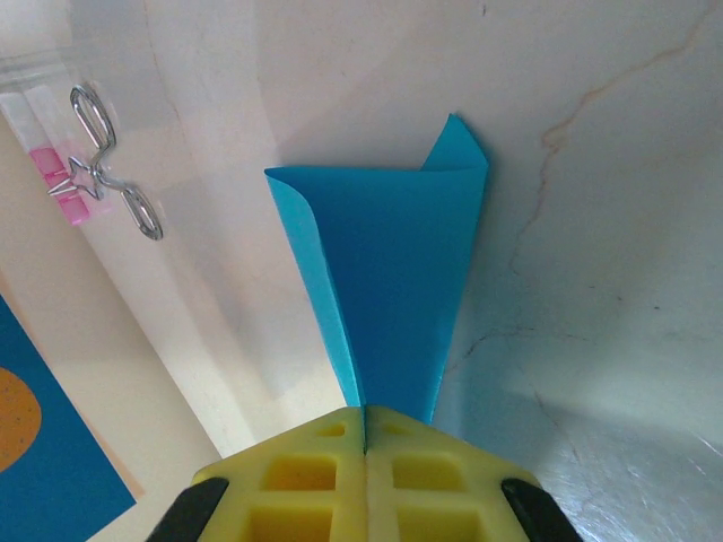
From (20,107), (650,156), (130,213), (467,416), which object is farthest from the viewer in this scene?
(20,107)

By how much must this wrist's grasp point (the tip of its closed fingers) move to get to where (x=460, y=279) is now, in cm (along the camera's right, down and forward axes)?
(2.1, -3.2, 0.5)

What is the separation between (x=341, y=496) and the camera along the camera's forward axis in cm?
6.0

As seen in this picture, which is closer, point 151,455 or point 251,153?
point 251,153

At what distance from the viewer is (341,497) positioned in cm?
6.0

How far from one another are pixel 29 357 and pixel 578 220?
74.2 centimetres

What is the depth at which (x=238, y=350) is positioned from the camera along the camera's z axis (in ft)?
0.968

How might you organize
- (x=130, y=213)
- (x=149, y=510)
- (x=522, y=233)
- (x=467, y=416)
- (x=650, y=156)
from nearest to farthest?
(x=650, y=156) → (x=522, y=233) → (x=467, y=416) → (x=130, y=213) → (x=149, y=510)

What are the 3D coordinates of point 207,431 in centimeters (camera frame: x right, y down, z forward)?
(-23.6, 25.0, 68.5)

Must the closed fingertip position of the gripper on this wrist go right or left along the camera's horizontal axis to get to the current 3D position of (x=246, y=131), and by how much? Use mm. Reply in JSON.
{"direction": "left", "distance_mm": 39}

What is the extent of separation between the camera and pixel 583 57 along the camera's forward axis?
65 mm

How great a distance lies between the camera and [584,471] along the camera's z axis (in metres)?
0.106

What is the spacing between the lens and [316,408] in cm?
23.2

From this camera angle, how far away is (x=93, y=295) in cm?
66.3

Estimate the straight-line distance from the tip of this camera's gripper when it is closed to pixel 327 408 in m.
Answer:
0.132

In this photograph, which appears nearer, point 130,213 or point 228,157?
point 228,157

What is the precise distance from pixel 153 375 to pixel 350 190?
0.695 metres

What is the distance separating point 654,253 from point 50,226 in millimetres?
772

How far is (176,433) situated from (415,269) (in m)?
0.710

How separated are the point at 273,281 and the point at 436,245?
11.6cm

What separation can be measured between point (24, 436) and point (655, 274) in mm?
758

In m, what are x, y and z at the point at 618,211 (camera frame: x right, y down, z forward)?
(0.042, -0.010, 0.072)

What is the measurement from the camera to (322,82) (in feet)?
0.360

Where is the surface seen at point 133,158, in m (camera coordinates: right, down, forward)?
(-0.137, -0.068, 0.268)

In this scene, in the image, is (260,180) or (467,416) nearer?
(467,416)

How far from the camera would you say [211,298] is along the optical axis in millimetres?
286

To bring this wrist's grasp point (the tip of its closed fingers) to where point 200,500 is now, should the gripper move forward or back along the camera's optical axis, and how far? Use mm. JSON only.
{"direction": "back", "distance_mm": 35}
